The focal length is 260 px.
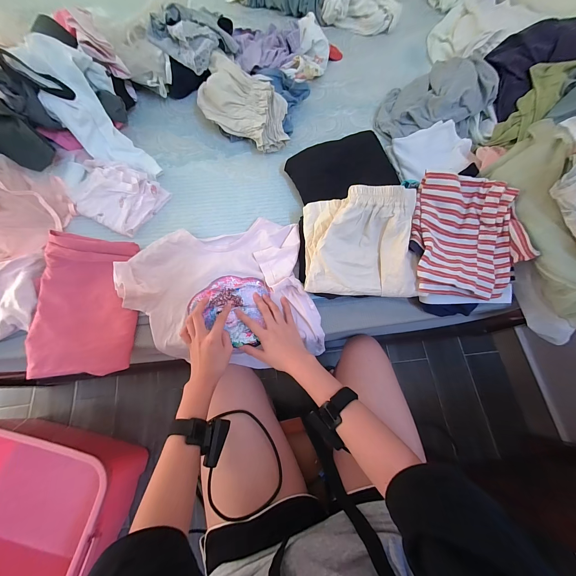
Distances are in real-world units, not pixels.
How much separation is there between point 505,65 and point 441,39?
24.8 centimetres

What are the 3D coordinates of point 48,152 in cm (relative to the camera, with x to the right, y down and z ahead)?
(-50.6, -28.8, 54.7)

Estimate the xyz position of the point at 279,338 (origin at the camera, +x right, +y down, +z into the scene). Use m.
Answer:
(-0.016, 0.093, 0.478)

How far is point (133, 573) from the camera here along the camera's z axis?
0.850ft

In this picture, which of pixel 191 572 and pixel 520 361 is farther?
pixel 520 361

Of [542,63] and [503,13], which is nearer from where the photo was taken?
[542,63]

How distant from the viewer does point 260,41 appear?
27.54 inches

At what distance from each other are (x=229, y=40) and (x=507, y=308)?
0.925 metres

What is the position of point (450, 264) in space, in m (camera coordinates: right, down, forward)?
(0.284, -0.041, 0.453)

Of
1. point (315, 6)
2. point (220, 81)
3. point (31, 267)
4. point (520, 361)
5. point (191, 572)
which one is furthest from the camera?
point (520, 361)

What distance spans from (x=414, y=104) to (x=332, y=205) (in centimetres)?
38.6

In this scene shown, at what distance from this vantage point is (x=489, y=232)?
474 mm

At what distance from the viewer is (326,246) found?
44.5cm

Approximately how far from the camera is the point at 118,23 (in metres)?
0.644

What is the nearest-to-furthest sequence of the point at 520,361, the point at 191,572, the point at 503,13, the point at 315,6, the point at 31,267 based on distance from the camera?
1. the point at 191,572
2. the point at 31,267
3. the point at 503,13
4. the point at 315,6
5. the point at 520,361

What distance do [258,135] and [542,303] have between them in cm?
66.4

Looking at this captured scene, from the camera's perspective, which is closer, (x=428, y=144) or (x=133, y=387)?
(x=428, y=144)

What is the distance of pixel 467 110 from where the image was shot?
605 millimetres

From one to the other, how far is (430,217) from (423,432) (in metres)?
0.778

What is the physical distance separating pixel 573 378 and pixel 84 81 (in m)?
1.484

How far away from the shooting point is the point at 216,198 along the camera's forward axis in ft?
1.962

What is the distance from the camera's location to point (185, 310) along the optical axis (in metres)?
0.508

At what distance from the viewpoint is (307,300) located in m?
0.497
